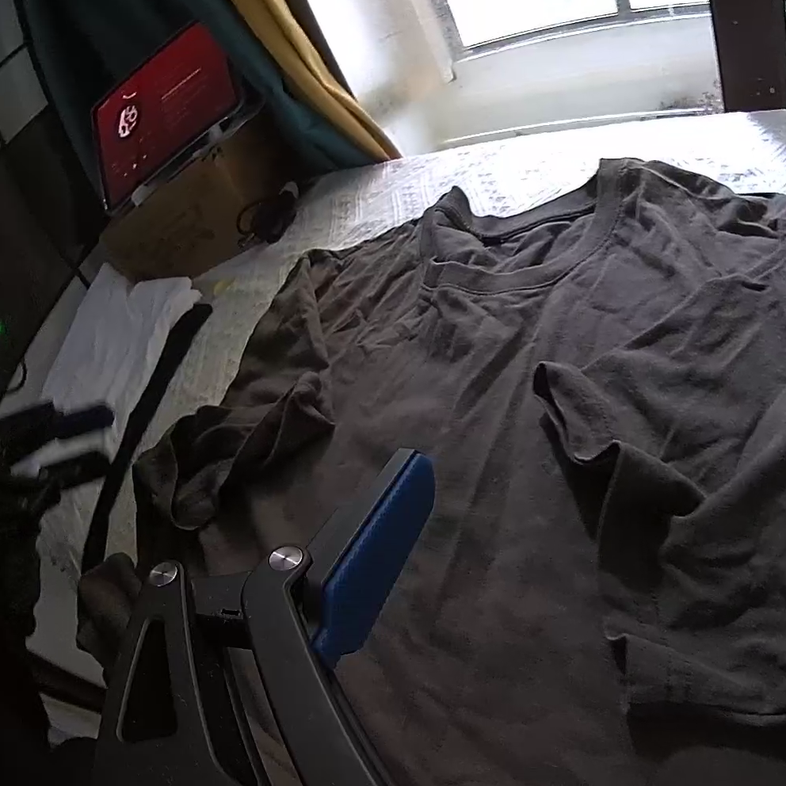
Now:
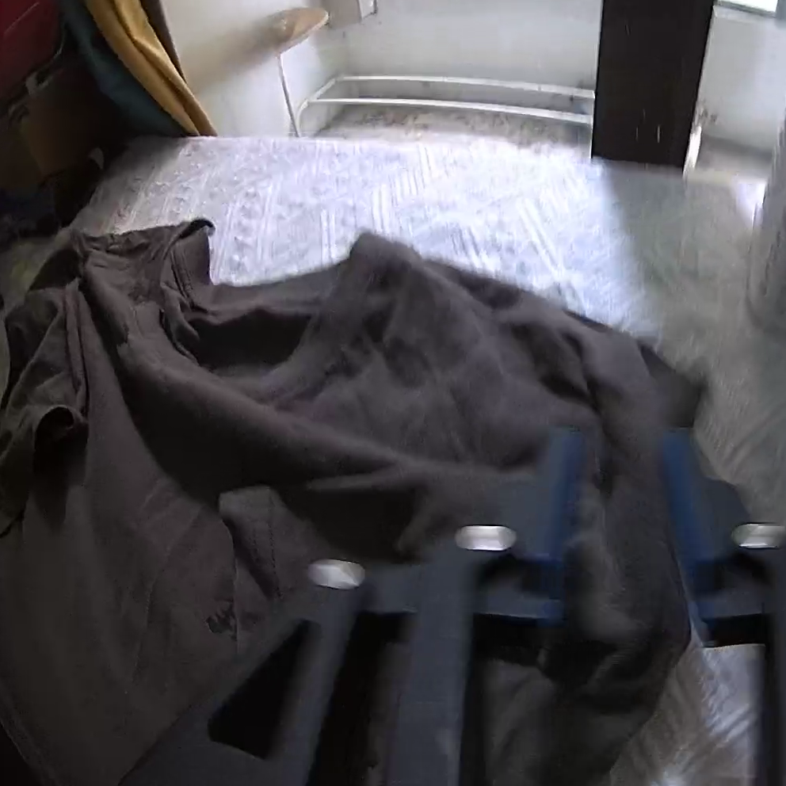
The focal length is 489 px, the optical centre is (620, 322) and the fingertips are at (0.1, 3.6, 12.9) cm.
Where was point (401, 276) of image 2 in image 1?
[638, 177]
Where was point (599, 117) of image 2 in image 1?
[727, 89]
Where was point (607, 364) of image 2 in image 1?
[778, 211]
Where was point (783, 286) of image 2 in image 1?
out of view
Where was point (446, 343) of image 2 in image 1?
[675, 214]
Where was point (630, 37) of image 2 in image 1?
[736, 25]
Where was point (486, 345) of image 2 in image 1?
[699, 214]
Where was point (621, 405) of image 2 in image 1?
out of view
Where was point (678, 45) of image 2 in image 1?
[769, 19]
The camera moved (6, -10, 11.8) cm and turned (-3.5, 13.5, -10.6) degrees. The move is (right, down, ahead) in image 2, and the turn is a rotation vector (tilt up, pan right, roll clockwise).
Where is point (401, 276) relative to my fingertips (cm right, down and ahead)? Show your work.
In image 1: (638, 177)
Lens distortion: too large to triangulate
Depth by eye ≈ 18.5 cm
Right of the camera ≈ -9.0 cm
Down from the camera ≈ -1.9 cm
From the fingertips = (right, down, depth) − fingertips = (-9.0, -1.9, 18.5) − (0.1, 3.6, 12.9) = (-9.1, -5.5, 5.6) cm
Is that point where the fingertips would close? no
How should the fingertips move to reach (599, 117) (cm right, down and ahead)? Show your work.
In image 1: (727, 89)
Lens distortion: too large to triangulate
Depth by eye ≈ 30.6 cm
Right of the camera ≈ -1.4 cm
Down from the camera ≈ -13.7 cm
From the fingertips = (right, down, depth) − fingertips = (-1.4, -13.7, 30.6) − (0.1, 3.6, 12.9) = (-1.5, -17.3, 17.7) cm
Is that point where the fingertips would close? no
